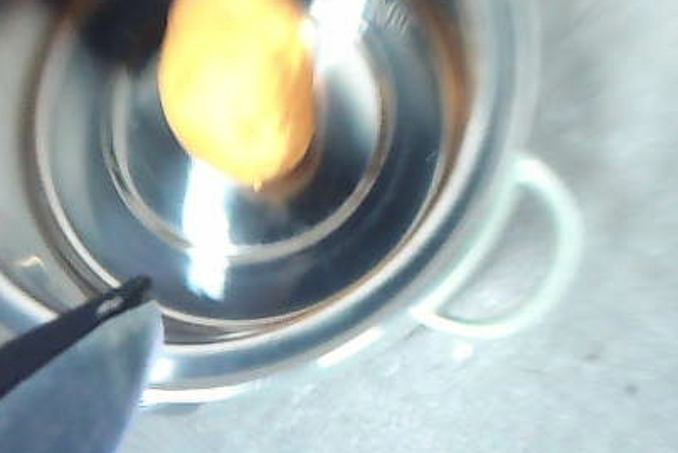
A person stands opposite the camera, facing it. Is 'reach right from the side handle' the right advice for getting the potato?
yes

Sorting the side handle and the potato by pixel x in descending order, which comes first, the side handle or the potato?
the side handle

Of two statements, 'the pot near [500, 0] is left of the centre' and 'the pot near [500, 0] is right of the centre', which is false, the first or the second?
the first

Imagine arms parked at each side of the frame. Which arm, left or right, would need to stretch less to reach the pot near [500, 0]?
right

